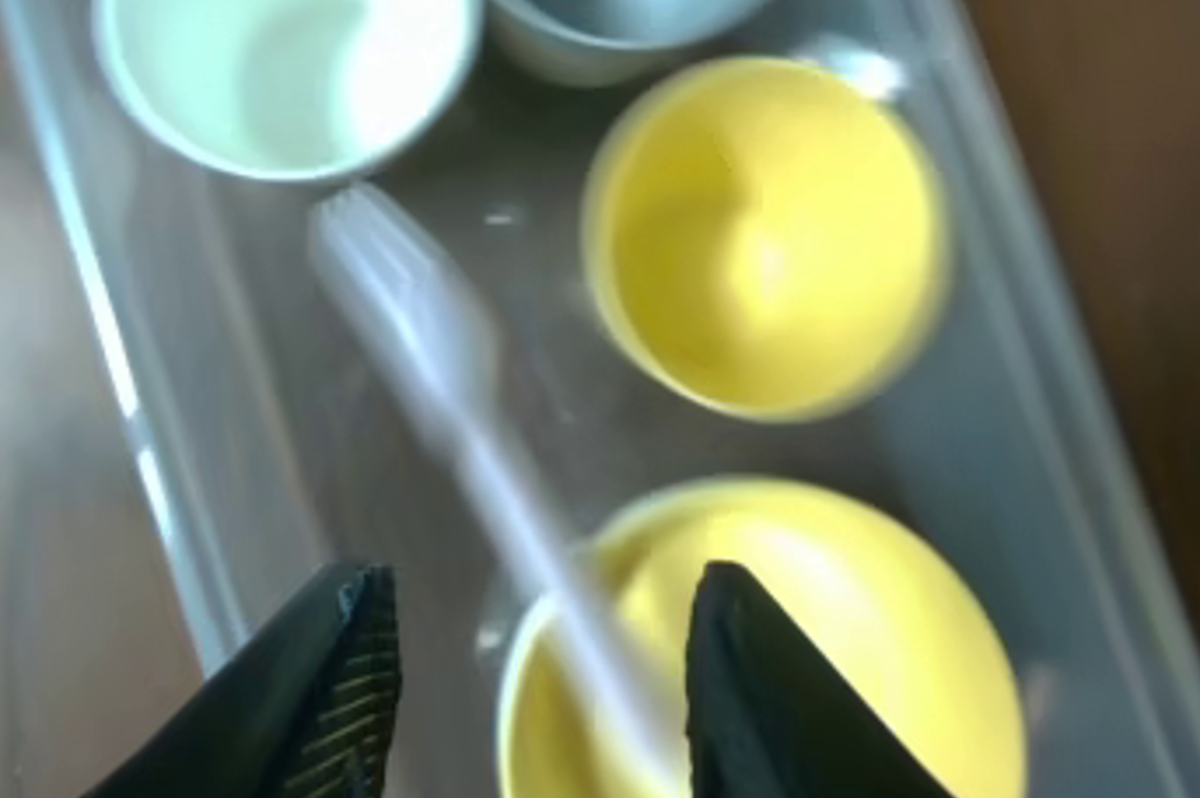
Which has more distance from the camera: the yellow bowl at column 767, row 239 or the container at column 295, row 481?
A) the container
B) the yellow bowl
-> A
